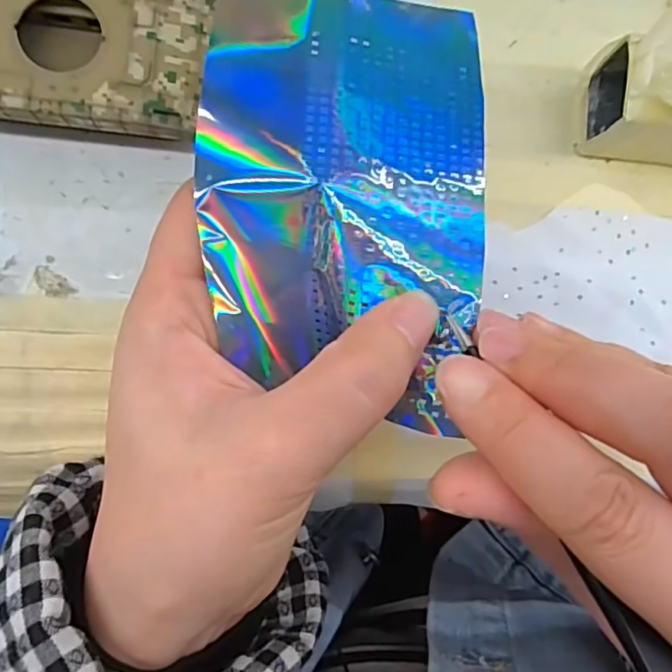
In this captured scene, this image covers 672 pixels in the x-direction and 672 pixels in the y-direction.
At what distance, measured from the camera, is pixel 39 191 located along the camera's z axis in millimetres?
200

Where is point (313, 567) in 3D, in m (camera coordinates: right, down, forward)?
(-0.008, 0.081, 0.197)

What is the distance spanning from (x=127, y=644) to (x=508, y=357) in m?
0.117

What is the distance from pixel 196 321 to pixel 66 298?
7.8 centimetres

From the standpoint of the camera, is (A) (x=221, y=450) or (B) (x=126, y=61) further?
(B) (x=126, y=61)

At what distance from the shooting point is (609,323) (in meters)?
0.213

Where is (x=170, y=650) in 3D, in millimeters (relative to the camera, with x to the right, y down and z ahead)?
(-42, 79, 142)

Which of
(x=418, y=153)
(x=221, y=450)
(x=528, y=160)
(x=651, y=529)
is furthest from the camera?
(x=528, y=160)

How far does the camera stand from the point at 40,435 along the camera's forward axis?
0.190 metres

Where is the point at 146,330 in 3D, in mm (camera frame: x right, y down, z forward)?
(-47, -1, 143)

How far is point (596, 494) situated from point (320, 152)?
0.101 metres

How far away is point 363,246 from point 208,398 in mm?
54

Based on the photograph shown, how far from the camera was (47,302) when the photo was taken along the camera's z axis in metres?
0.199

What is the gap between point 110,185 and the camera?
7.97 inches

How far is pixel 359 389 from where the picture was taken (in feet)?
0.405

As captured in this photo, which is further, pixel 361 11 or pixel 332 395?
pixel 361 11

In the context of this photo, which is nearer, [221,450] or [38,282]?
[221,450]

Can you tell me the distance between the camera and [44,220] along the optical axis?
0.656ft

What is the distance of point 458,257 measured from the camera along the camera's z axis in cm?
14.5

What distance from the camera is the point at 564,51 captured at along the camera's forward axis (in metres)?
0.217

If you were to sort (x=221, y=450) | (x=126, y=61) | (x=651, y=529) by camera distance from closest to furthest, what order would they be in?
1. (x=651, y=529)
2. (x=221, y=450)
3. (x=126, y=61)

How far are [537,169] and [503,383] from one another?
0.401 feet

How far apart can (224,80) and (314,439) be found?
0.098 m
